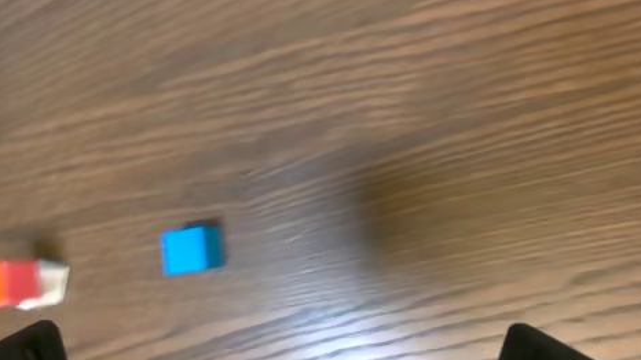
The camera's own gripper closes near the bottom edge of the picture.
**Side of the blue cube with respect to the end effector: left or right?**
left

**how far do the fingers have to go forward to get to the blue cube
[centimetres] Roughly is fine. Digits only.**
15

